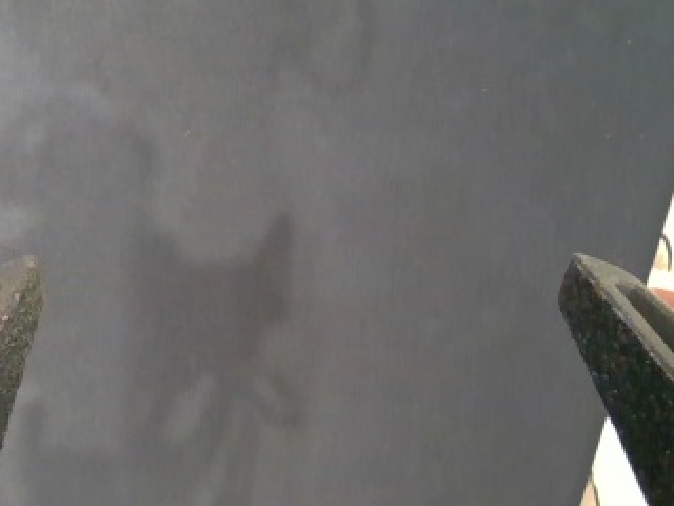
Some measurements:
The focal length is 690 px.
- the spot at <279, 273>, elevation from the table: 0.0 inches.
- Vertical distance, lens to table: 11.7 inches.
